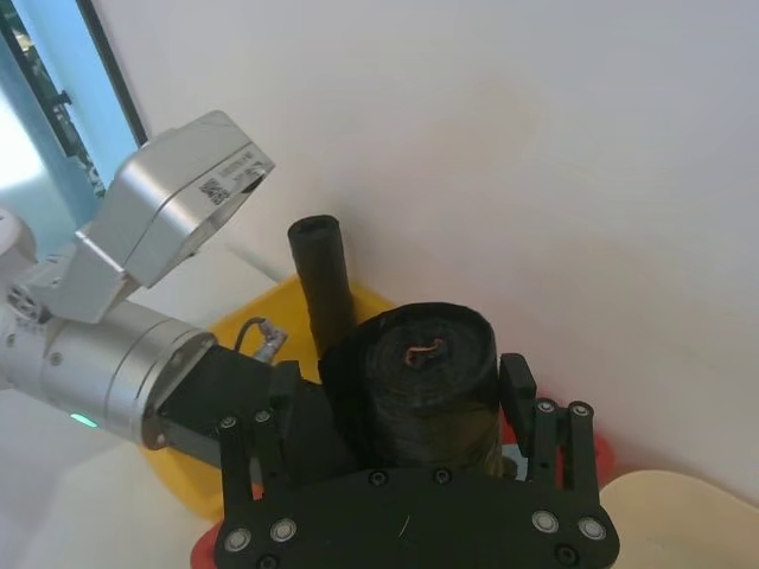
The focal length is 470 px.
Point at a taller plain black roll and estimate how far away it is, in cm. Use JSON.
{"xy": [314, 236], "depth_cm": 40.4}
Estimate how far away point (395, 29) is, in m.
0.302
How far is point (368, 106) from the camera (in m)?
0.356
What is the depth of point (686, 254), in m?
0.239
